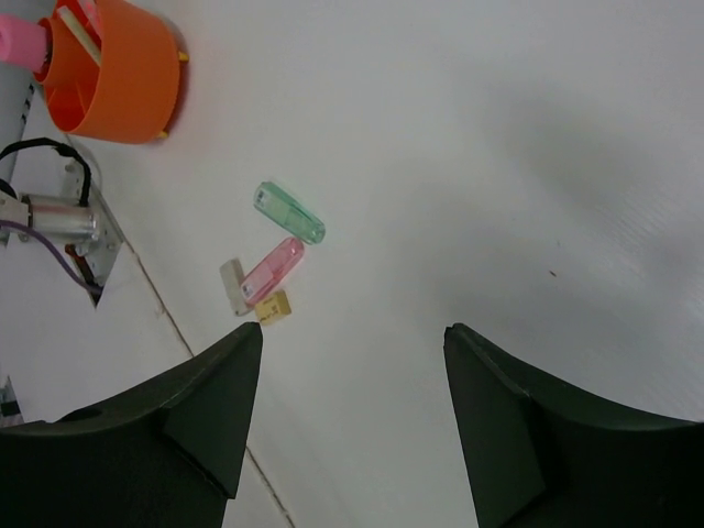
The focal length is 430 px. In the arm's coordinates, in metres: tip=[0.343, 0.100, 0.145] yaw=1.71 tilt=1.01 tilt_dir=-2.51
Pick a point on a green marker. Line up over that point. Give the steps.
Green marker: at (292, 212)
Going straight down, the gripper lands at: (503, 300)
Gap right in the picture ≈ -0.177 m
Gap up in the picture ≈ 0.067 m
Picture right, in the arm's axes = (cos(yaw), sin(yaw)) = (cos(1.71), sin(1.71)) = (-0.139, 0.990)
Picture up, in the arm's axes = (-sin(yaw), cos(yaw)) = (-0.990, -0.139)
Move = gap right × picture right + gap up × picture up = -0.177 × (-0.139, 0.990) + 0.067 × (-0.990, -0.139) = (-0.042, -0.185) m
Goal = tip + move = (0.343, 0.100) + (-0.042, -0.185) = (0.301, -0.085) m
Distance to move = √((-0.042)² + (-0.185)²) = 0.190 m
Already lined up (within 0.02 m)? 0.190 ≥ 0.02, so no
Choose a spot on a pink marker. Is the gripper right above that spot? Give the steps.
Pink marker: at (272, 272)
Going straight down, the gripper lands at: (503, 300)
Gap right in the picture ≈ -0.204 m
Gap up in the picture ≈ 0.016 m
Picture right, in the arm's axes = (cos(yaw), sin(yaw)) = (cos(1.71), sin(1.71)) = (-0.139, 0.990)
Picture up, in the arm's axes = (-sin(yaw), cos(yaw)) = (-0.990, -0.139)
Move = gap right × picture right + gap up × picture up = -0.204 × (-0.139, 0.990) + 0.016 × (-0.990, -0.139) = (0.013, -0.204) m
Goal = tip + move = (0.343, 0.100) + (0.013, -0.204) = (0.356, -0.104) m
Distance to move = √(0.013² + (-0.204)²) = 0.204 m
Lined up (within 0.02 m)? 0.204 ≥ 0.02, so no
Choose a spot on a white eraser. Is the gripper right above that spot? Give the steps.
White eraser: at (233, 286)
Going straight down, the gripper lands at: (503, 300)
Gap right in the picture ≈ -0.260 m
Gap up in the picture ≈ 0.002 m
Picture right, in the arm's axes = (cos(yaw), sin(yaw)) = (cos(1.71), sin(1.71)) = (-0.139, 0.990)
Picture up, in the arm's axes = (-sin(yaw), cos(yaw)) = (-0.990, -0.139)
Move = gap right × picture right + gap up × picture up = -0.260 × (-0.139, 0.990) + 0.002 × (-0.990, -0.139) = (0.034, -0.258) m
Goal = tip + move = (0.343, 0.100) + (0.034, -0.258) = (0.377, -0.158) m
Distance to move = √(0.034² + (-0.258)²) = 0.260 m
Lined up (within 0.02 m)? 0.260 ≥ 0.02, so no
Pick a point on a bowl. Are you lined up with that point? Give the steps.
Bowl: at (122, 77)
Going straight down, the gripper lands at: (503, 300)
Gap right in the picture ≈ -0.338 m
Gap up in the picture ≈ 0.203 m
Picture right, in the arm's axes = (cos(yaw), sin(yaw)) = (cos(1.71), sin(1.71)) = (-0.139, 0.990)
Picture up, in the arm's axes = (-sin(yaw), cos(yaw)) = (-0.990, -0.139)
Move = gap right × picture right + gap up × picture up = -0.338 × (-0.139, 0.990) + 0.203 × (-0.990, -0.139) = (-0.154, -0.363) m
Goal = tip + move = (0.343, 0.100) + (-0.154, -0.363) = (0.189, -0.263) m
Distance to move = √((-0.154)² + (-0.363)²) = 0.394 m
Lined up (within 0.02 m)? 0.394 ≥ 0.02, so no
